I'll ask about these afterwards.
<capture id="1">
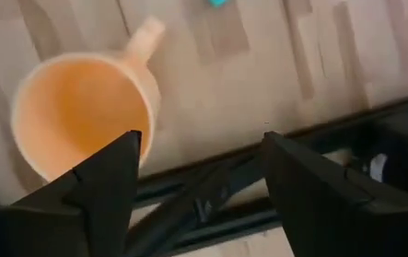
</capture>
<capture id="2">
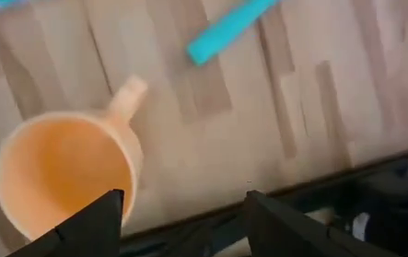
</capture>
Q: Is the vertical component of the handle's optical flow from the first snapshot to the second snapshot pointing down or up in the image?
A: Down
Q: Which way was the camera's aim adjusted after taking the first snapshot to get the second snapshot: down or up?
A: Up
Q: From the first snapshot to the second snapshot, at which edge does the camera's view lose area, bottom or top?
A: Bottom
